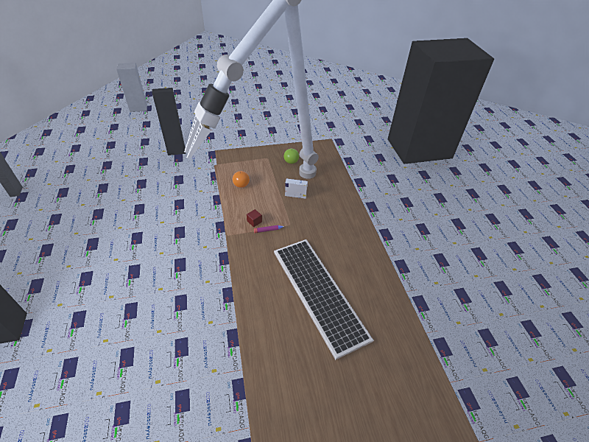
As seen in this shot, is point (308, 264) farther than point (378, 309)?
Yes

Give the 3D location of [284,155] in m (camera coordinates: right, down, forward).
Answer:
(-0.044, -0.292, 1.686)

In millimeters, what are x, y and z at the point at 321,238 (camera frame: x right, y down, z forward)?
(100, 64, 1416)

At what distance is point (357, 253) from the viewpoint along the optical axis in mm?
1372

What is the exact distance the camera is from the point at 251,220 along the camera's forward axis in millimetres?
1426

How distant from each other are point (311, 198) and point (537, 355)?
162.9 centimetres

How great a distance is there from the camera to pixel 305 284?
125.3 centimetres

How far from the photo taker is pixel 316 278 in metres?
1.27

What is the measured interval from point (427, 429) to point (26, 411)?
1.88m

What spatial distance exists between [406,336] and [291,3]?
1034mm

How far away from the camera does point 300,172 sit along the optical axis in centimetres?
163.7

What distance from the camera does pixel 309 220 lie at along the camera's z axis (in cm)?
147.6

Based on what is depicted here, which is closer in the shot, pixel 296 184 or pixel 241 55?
pixel 241 55

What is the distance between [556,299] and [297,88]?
7.095 ft

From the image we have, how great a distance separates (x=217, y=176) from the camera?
163.7cm

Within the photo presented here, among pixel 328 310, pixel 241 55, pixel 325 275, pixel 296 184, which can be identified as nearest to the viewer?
pixel 241 55

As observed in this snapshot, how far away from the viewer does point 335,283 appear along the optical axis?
1.26 m

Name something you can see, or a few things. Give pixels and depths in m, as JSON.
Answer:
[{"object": "keyboard", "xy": [323, 299], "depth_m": 1.217}, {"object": "box", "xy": [296, 188], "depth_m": 1.527}, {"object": "block", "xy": [254, 218], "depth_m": 1.417}]
